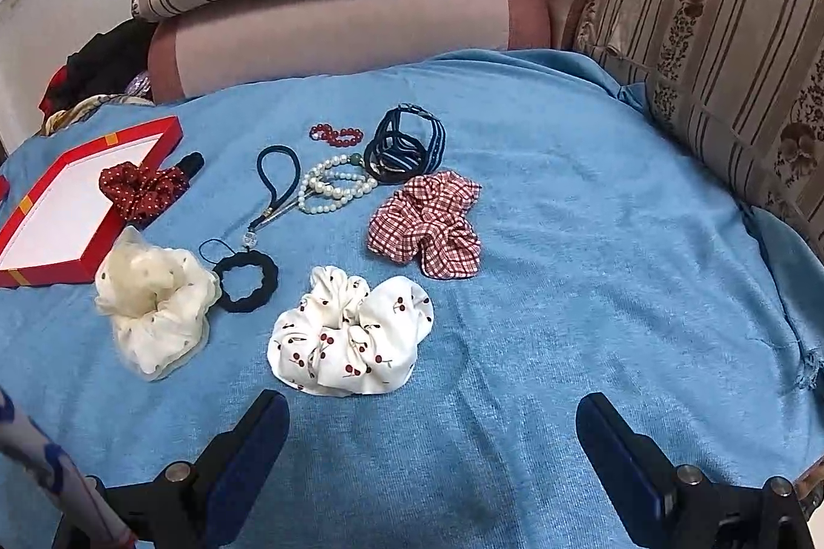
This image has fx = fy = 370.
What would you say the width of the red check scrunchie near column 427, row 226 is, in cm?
6.9 centimeters
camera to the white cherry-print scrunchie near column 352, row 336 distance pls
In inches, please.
7.0 inches
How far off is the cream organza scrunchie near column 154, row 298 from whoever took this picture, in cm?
18.2 centimeters
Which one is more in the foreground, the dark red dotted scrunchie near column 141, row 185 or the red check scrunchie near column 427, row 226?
the red check scrunchie
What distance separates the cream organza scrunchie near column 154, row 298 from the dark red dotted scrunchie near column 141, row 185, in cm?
18.0 centimeters
